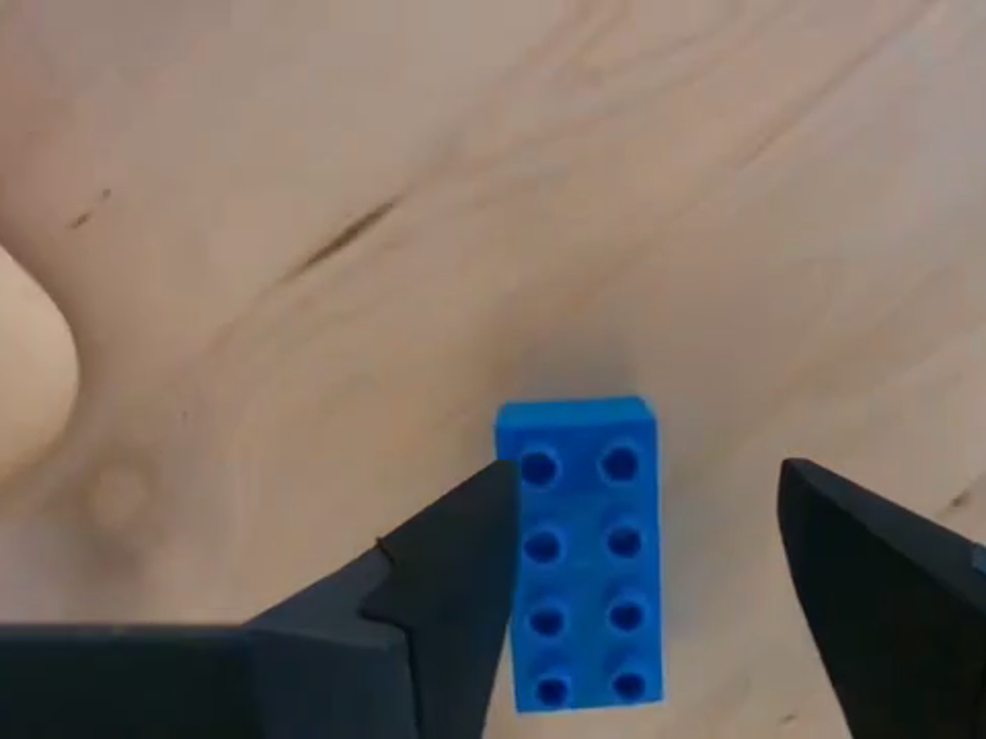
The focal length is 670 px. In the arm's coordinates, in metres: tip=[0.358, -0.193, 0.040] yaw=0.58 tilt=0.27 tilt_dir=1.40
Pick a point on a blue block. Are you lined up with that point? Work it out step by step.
Blue block: at (578, 442)
Spot straight below the gripper: (613, 460)
Gap right in the picture ≈ -0.006 m
Gap up in the picture ≈ 0.004 m
Picture right, in the arm's axes = (cos(yaw), sin(yaw)) = (cos(0.58), sin(0.58)) = (0.836, 0.548)
Picture up, in the arm's axes = (-sin(yaw), cos(yaw)) = (-0.548, 0.836)
Move = gap right × picture right + gap up × picture up = -0.006 × (0.836, 0.548) + 0.004 × (-0.548, 0.836) = (-0.007, 0.000) m
New position = tip + move = (0.358, -0.193) + (-0.007, 0.000) = (0.351, -0.193) m
Length of the move = √((-0.007)² + 0.000²) = 0.007 m
Lined up (within 0.02 m)? 0.007 < 0.02, so yes
